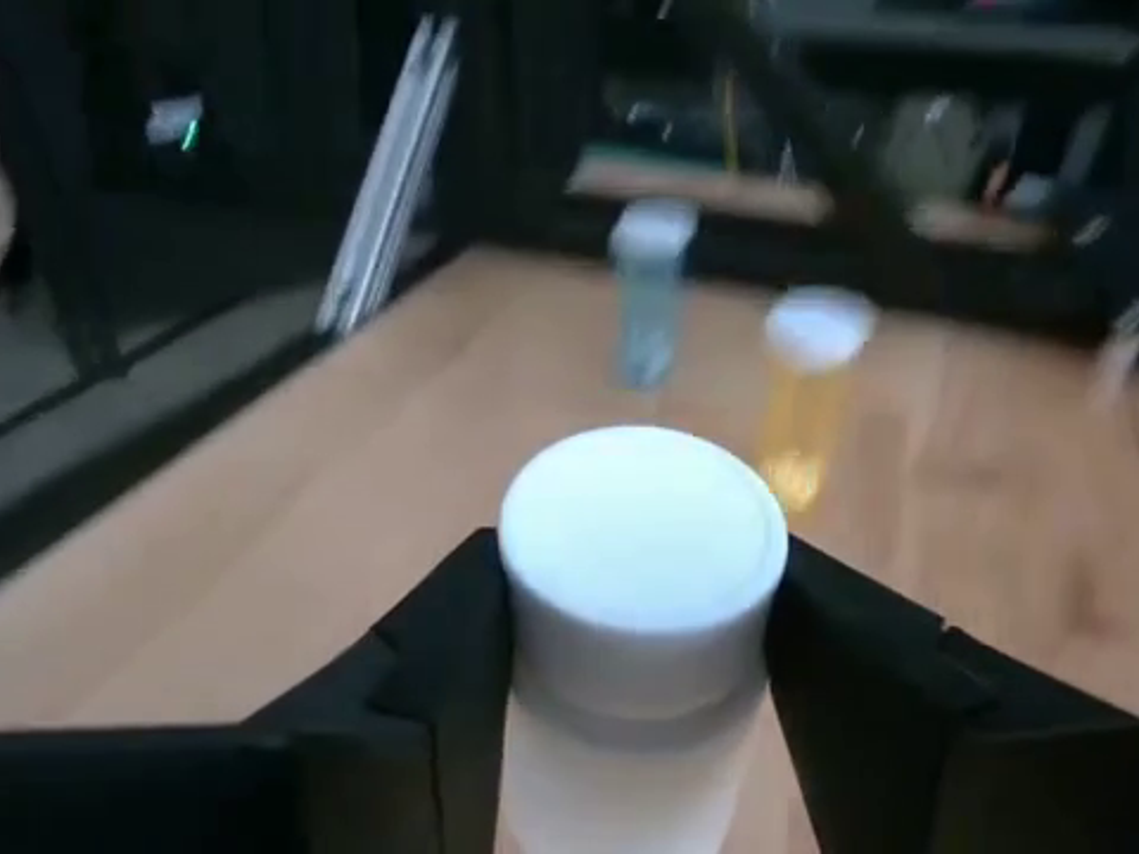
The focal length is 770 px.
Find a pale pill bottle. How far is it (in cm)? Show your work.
Position in the image: (641, 530)
Edge pixels: (516, 640), (762, 640)
Apparent size = 762 - 516 = 246 px
Actual size: about 2.8 cm
Distance from the camera = focal length * actual size / apparent size = 770 * 2.8 / 246 = 8.8 cm
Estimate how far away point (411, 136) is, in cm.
35.5
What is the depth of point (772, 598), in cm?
9.0
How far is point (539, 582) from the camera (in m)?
0.085
